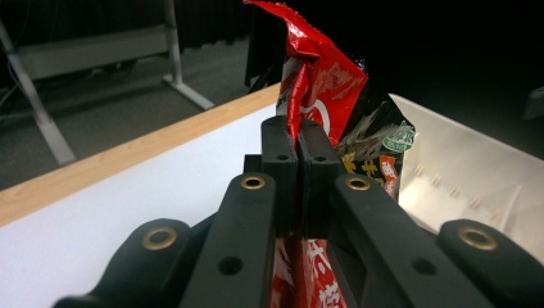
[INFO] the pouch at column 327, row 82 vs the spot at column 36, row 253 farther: The spot at column 36, row 253.
